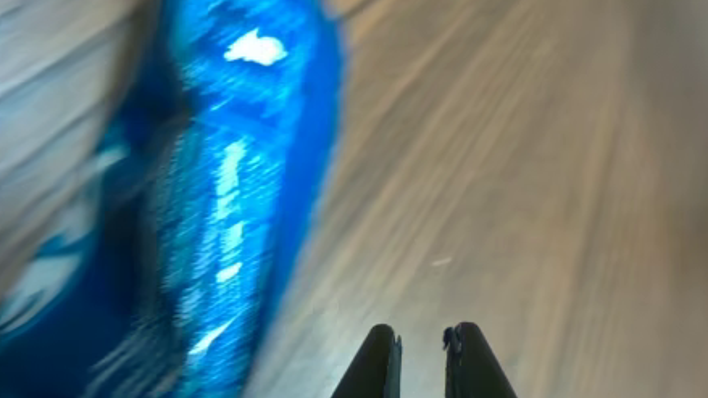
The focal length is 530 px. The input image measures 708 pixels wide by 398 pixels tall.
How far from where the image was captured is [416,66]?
0.543 feet

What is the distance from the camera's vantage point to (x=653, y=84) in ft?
0.864

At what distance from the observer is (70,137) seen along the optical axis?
0.111m

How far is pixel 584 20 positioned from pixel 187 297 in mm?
220

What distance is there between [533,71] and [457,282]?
0.303 ft

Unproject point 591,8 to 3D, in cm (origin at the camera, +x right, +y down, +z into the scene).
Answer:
(11.1, -9.0, 23.1)

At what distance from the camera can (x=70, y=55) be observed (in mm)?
111

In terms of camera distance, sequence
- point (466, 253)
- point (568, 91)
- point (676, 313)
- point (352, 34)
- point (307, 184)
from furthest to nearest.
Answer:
1. point (676, 313)
2. point (568, 91)
3. point (466, 253)
4. point (352, 34)
5. point (307, 184)

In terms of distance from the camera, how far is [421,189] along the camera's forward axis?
0.164 m

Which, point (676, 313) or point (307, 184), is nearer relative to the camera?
point (307, 184)

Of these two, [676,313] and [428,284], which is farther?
[676,313]

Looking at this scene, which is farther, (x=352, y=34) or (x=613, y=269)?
(x=613, y=269)

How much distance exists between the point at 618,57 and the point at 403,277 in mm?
172

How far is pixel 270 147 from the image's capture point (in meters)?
0.085

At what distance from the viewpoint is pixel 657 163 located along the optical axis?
0.849 feet

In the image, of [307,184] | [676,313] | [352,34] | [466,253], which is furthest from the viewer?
[676,313]

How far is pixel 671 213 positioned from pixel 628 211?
4.9 cm

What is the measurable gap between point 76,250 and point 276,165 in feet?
0.141

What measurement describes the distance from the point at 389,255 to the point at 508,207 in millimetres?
58

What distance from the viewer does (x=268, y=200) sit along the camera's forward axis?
0.085 m

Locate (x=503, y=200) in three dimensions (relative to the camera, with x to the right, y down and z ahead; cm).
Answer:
(5.4, 0.1, 18.6)

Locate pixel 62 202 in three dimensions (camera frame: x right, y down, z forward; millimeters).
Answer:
(-57, 0, 110)

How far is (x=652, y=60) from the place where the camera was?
0.264 meters
